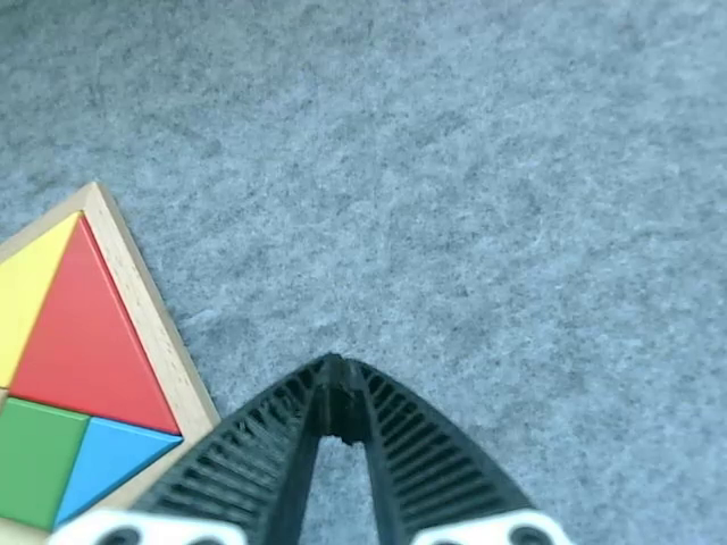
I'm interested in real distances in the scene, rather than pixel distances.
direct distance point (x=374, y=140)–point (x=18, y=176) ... 160 mm.
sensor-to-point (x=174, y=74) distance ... 225 mm.
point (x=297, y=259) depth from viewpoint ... 179 mm.
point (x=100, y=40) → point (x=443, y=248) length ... 201 mm.
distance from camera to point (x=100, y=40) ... 246 mm.
